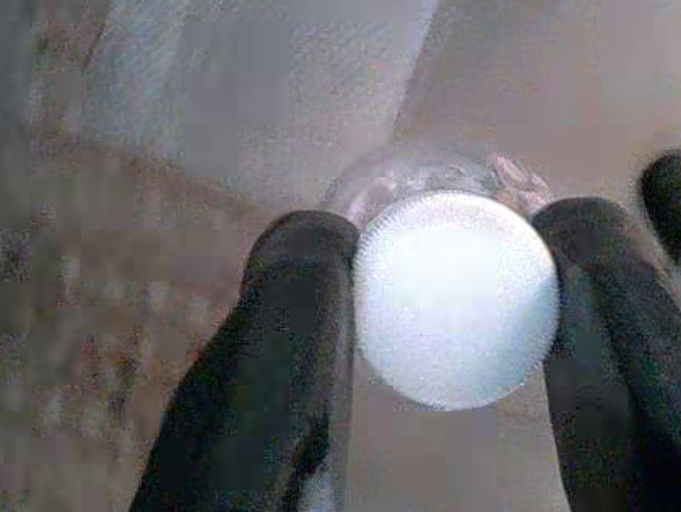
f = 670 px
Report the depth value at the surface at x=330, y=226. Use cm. 9.3 cm
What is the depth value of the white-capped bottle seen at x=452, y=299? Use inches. 3.4 in
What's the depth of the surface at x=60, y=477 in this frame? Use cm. 85.2 cm
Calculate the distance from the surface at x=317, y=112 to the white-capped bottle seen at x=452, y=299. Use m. 0.565 m
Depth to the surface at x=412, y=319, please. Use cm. 8.8 cm
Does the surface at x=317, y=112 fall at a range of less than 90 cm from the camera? Yes
